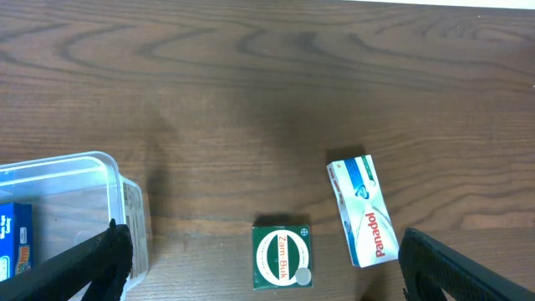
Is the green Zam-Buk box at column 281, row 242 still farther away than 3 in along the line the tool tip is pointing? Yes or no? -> yes
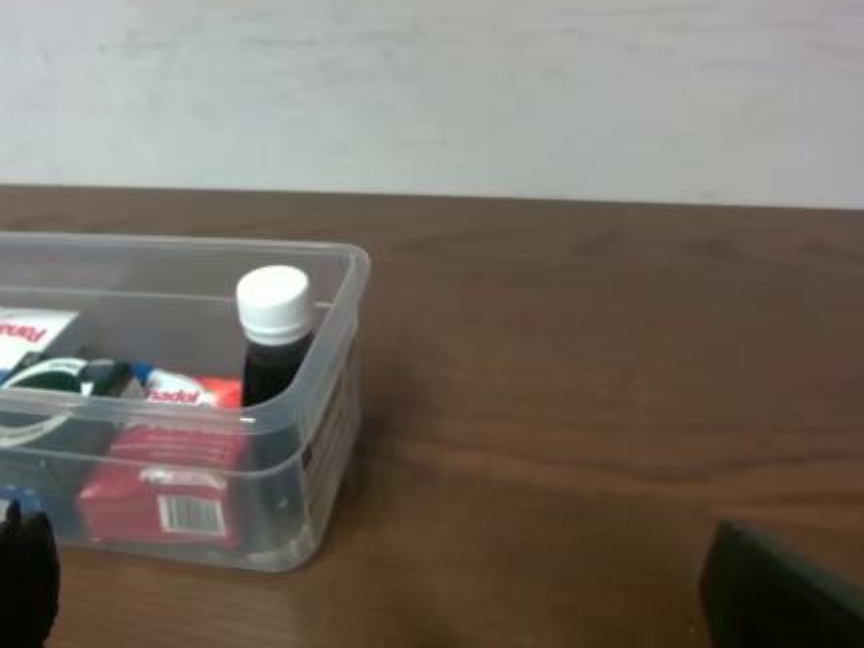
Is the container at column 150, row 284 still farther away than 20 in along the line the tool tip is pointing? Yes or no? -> no
